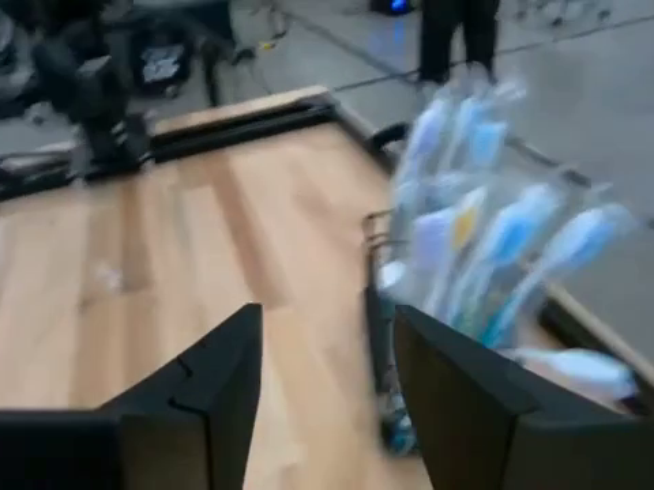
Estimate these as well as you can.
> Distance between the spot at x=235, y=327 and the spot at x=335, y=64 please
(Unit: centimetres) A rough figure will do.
Estimated: 374cm.
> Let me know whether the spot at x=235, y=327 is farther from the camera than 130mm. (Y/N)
N
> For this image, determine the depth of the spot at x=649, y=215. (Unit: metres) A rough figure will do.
It's about 1.88m away.
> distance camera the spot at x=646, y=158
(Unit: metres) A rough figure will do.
Around 2.22m.
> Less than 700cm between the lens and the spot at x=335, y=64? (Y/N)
Y
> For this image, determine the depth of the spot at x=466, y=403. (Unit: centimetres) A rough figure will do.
I'd say 7cm.
